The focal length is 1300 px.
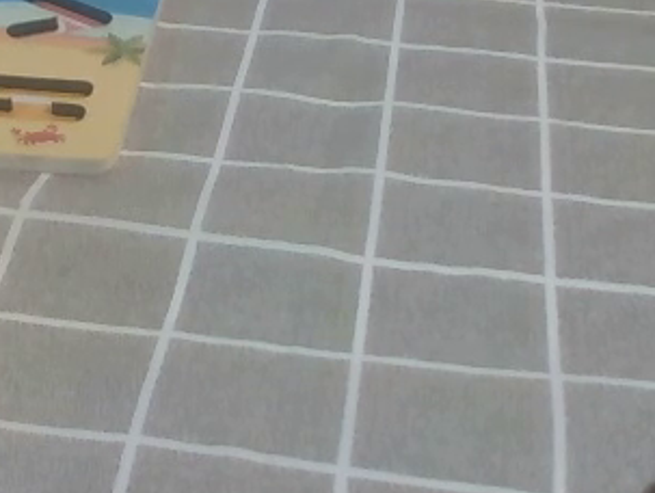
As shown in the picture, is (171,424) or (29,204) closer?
(171,424)

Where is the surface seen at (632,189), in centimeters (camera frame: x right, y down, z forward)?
(8.9, -1.6, 39.4)

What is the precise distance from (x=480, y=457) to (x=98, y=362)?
97mm

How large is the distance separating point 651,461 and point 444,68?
184 millimetres

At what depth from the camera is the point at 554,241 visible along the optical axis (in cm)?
37.3

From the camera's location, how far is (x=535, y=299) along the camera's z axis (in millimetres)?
351

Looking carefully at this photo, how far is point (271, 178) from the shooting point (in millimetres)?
391

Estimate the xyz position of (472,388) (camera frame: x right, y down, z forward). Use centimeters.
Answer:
(3.5, 3.5, 32.2)

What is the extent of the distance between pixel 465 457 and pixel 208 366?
0.068 metres

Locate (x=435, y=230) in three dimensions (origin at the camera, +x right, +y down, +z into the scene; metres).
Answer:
(0.031, -0.005, 0.375)

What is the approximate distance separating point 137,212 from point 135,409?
81 millimetres

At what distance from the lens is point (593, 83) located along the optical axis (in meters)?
0.443

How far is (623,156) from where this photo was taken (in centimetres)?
40.8

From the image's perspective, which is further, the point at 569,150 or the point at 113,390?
the point at 569,150

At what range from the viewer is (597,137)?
1.366 feet

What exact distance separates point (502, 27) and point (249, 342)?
0.628 feet

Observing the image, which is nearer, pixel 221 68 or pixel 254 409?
pixel 254 409

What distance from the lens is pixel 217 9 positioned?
0.474m

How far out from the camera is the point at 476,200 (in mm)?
387

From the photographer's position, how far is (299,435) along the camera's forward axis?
1.004 ft

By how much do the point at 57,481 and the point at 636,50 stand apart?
265 millimetres

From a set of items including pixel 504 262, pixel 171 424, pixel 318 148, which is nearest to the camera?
pixel 171 424

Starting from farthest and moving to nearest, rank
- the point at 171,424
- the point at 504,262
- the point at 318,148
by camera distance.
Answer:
1. the point at 318,148
2. the point at 504,262
3. the point at 171,424
